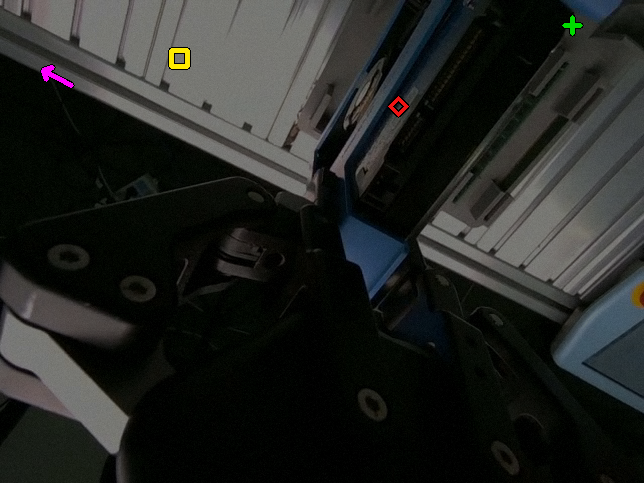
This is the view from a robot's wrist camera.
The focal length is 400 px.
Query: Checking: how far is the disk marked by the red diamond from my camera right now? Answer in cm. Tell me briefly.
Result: 13.2 centimeters or so.
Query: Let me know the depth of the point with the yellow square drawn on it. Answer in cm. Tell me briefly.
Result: 33.6 centimeters, roughly.
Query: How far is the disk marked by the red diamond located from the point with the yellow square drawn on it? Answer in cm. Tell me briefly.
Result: Looks like 27.4 centimeters.
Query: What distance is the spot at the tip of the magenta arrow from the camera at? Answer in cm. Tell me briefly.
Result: Roughly 34.4 centimeters from the viewpoint.
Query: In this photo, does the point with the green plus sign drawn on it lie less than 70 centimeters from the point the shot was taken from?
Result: Yes.
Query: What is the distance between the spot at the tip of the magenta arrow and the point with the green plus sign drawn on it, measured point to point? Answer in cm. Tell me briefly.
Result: It comes to 43.9 centimeters.
